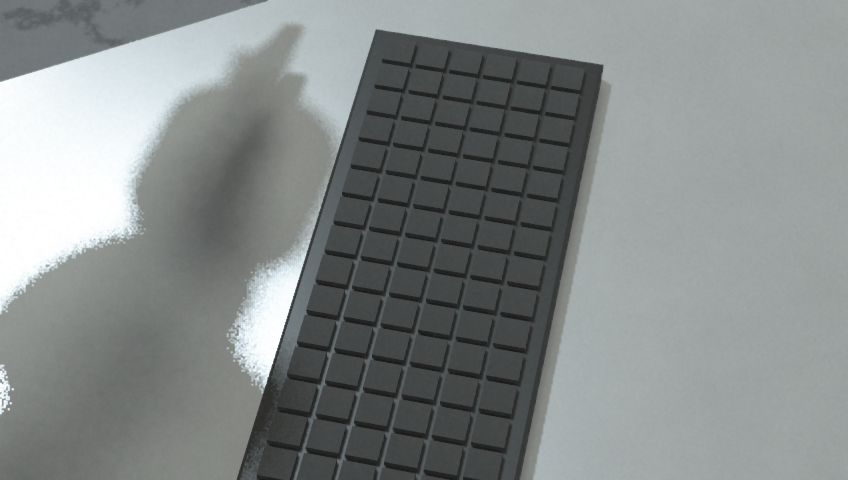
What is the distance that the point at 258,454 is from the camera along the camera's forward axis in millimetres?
849

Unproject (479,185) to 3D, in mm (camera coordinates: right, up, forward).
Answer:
(29, 29, 940)

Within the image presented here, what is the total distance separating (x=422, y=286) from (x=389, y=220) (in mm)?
45

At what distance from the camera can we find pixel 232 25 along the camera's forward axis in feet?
3.382

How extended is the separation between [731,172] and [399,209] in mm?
183

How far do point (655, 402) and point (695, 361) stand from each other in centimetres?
3.2

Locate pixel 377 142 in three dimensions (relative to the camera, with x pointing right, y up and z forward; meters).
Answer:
(-0.025, 0.052, 0.960)

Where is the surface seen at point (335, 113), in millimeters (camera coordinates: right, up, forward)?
(-49, 70, 992)

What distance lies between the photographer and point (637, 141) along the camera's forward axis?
3.213ft

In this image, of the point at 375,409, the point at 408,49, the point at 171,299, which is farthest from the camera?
the point at 408,49

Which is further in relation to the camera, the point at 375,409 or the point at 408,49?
the point at 408,49

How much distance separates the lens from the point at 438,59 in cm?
99.2

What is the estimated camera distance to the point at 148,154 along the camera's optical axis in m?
0.975

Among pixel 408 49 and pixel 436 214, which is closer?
pixel 436 214

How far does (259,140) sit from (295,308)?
4.87 inches

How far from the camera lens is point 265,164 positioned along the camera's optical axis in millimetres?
971

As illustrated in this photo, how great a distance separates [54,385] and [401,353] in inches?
6.82

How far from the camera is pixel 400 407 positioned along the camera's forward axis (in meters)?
0.861

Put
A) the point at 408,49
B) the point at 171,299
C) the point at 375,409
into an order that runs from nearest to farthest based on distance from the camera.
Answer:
the point at 375,409, the point at 171,299, the point at 408,49

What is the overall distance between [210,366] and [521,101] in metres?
0.226

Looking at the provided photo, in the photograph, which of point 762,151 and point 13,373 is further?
point 762,151

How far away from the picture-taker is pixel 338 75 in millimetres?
1008

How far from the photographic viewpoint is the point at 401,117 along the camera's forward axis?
97.0 centimetres
